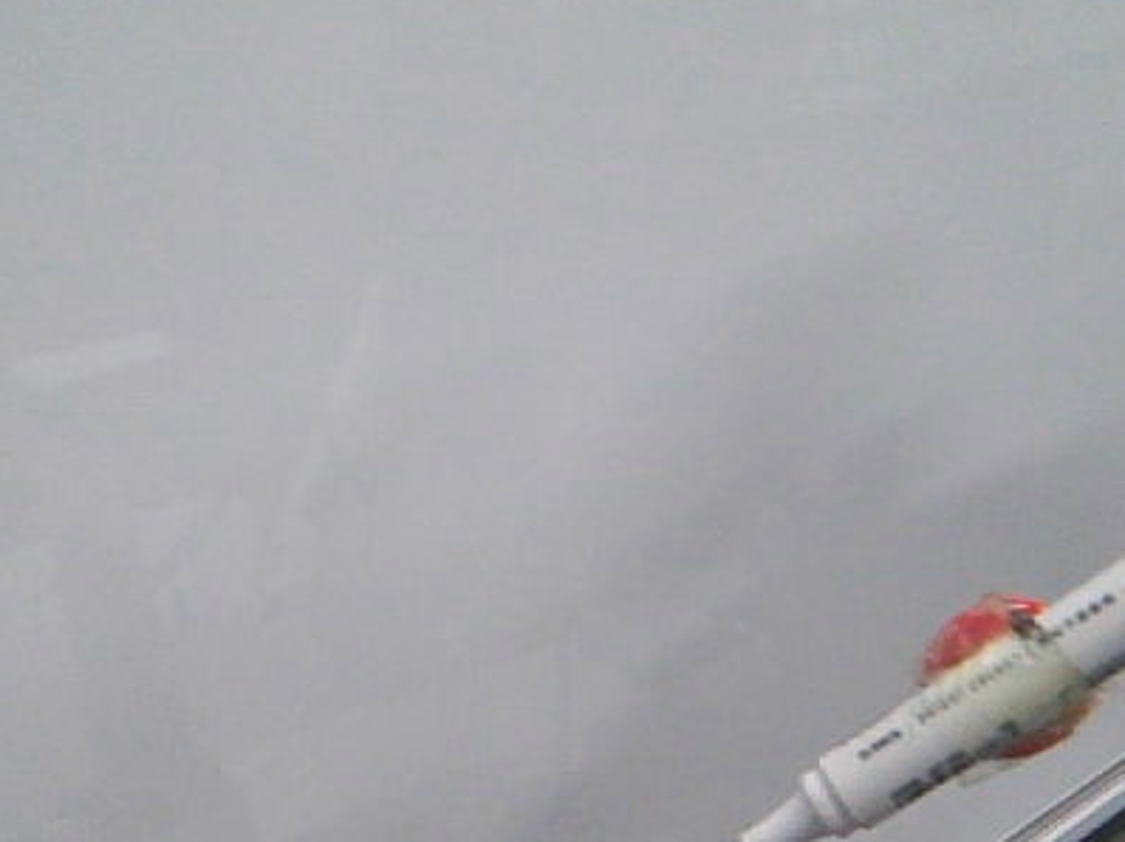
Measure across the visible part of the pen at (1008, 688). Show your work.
Actual size ≈ 1.6 cm
Endpoints: (981, 650), (1038, 731)
Size in the image = sqrt((1038 - 981)^2 + (731 - 650)^2) = 99 px
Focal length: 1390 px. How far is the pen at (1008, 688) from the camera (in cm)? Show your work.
Depth = focal length * actual size / size in the image = 1390 * 1.6 / 99 = 22.5 cm
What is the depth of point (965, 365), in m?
0.388
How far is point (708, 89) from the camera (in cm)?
30.6
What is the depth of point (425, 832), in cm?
30.8
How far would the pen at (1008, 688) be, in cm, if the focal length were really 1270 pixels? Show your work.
Depth = focal length * actual size / size in the image = 1270 * 1.6 / 99 = 20.5 cm
